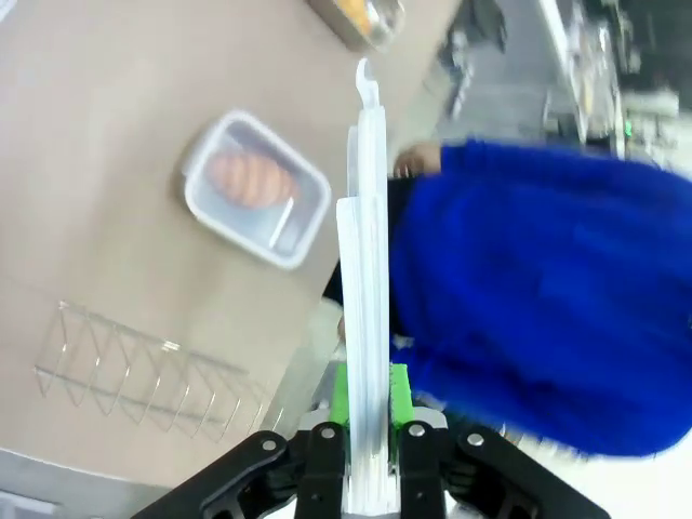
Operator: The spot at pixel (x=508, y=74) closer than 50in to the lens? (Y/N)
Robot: N.
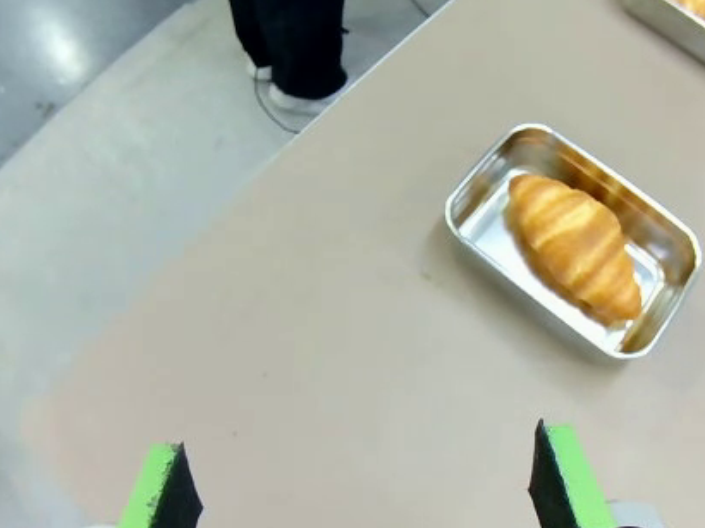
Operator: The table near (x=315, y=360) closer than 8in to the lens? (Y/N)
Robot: N.
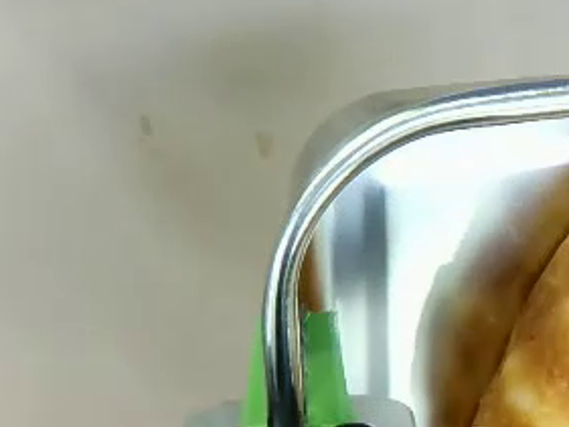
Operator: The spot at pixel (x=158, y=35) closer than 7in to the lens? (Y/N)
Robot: N.
